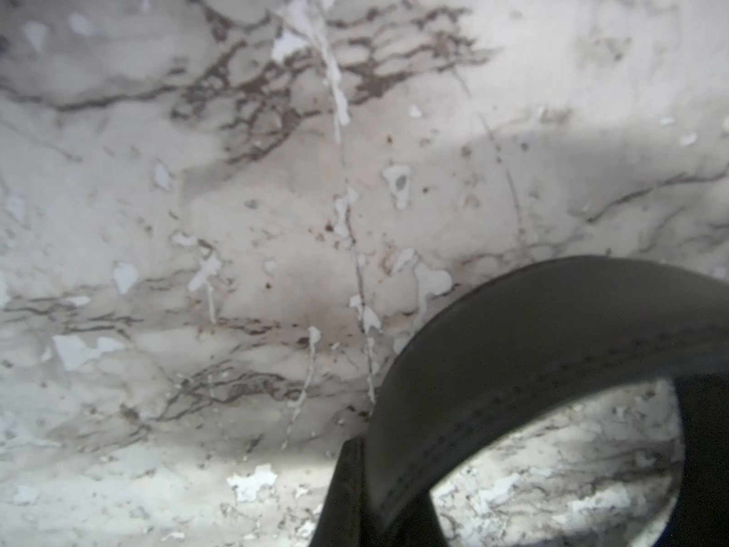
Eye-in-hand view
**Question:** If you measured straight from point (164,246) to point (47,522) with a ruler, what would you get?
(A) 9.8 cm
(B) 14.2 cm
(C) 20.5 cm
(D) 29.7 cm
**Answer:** A

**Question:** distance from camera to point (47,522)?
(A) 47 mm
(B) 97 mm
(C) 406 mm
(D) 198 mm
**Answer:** B

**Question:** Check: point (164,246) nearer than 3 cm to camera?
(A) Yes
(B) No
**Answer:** B

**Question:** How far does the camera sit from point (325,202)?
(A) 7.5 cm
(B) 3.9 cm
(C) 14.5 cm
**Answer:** A

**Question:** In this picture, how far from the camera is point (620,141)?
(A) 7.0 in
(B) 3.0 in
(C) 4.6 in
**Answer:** B

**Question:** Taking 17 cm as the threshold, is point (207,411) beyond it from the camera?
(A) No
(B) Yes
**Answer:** A

